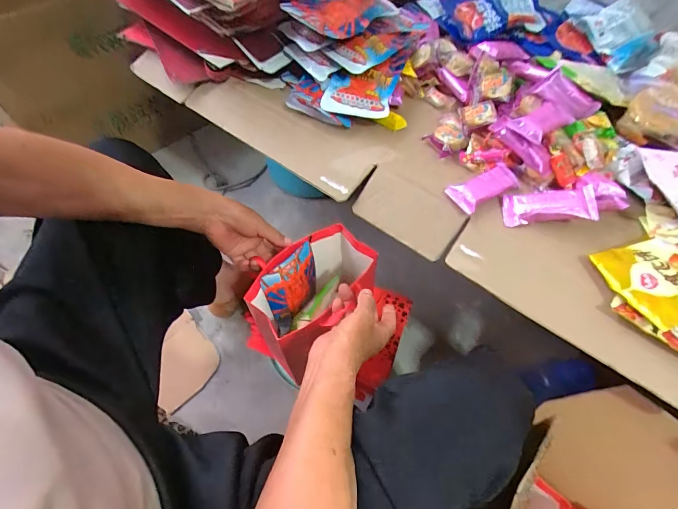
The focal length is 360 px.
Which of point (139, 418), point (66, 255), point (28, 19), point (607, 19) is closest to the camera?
point (139, 418)

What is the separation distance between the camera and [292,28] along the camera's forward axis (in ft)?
1.905

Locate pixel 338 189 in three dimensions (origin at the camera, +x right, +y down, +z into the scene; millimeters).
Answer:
(-1, -90, 496)

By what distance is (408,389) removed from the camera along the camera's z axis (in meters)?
0.340

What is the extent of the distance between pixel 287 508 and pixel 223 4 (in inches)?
23.08

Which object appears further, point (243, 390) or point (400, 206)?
point (243, 390)

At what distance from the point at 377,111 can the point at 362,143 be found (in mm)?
52

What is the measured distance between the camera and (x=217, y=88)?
607mm

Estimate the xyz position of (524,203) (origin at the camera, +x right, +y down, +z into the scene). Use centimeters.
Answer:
(23.1, -6.4, 44.6)

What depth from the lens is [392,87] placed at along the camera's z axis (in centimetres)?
54.8

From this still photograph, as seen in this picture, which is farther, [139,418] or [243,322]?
[243,322]

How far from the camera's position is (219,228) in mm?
498

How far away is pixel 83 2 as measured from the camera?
64.0 cm

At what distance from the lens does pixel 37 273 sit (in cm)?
38.5

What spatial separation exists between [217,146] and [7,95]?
490 mm

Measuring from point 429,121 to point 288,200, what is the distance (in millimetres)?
621

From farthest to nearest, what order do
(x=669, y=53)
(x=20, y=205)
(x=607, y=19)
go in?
(x=607, y=19), (x=669, y=53), (x=20, y=205)

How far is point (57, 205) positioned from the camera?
0.351m

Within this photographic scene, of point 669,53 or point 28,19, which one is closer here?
point 669,53

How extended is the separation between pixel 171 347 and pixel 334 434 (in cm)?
62.2

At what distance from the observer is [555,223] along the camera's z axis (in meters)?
0.444

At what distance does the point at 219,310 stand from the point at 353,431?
618mm

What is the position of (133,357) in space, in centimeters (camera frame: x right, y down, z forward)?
(-23.5, 11.8, 41.0)
